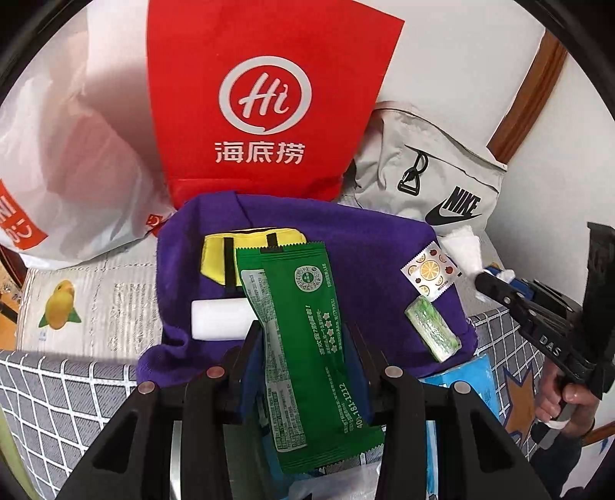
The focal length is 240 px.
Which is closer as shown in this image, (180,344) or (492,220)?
(180,344)

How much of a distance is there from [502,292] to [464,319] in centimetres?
11.3

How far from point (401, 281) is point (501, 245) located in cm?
48.0

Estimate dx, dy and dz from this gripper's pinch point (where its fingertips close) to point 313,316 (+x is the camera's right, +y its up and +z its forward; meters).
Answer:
(0.006, 0.009, -0.010)

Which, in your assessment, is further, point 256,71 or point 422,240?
point 422,240

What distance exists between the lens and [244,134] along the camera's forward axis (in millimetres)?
205

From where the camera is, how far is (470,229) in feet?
0.667

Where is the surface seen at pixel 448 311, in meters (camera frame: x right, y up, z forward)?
(0.189, -0.057, 0.262)

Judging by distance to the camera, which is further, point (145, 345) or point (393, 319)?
point (393, 319)

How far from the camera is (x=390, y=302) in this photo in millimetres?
268

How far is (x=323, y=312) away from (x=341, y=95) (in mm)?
202

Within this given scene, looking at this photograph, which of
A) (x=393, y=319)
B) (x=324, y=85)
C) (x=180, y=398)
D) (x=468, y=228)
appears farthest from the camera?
(x=393, y=319)

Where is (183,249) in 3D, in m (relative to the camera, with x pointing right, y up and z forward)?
(-0.119, 0.017, 0.213)

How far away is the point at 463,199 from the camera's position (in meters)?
0.303

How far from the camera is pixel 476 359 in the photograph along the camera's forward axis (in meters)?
0.193

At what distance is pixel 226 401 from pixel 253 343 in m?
0.033

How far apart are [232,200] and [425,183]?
25.7cm

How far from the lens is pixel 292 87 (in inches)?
6.68

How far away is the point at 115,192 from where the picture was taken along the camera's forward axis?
0.177m

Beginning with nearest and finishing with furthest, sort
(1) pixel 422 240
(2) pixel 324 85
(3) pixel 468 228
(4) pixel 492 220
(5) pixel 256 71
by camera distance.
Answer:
(5) pixel 256 71 → (2) pixel 324 85 → (3) pixel 468 228 → (1) pixel 422 240 → (4) pixel 492 220

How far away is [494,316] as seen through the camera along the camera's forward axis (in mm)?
286

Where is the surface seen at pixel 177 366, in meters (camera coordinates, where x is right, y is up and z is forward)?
(-0.101, -0.079, 0.158)

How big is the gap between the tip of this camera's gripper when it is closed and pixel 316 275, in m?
0.031

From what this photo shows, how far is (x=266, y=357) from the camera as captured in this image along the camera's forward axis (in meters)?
0.107

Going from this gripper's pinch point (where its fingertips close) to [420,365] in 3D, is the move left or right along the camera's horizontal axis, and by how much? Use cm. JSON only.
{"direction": "right", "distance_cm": 11.9}

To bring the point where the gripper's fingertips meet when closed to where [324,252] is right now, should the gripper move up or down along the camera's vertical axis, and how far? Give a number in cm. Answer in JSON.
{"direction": "up", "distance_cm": 4.4}

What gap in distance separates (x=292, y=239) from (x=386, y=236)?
0.144 m
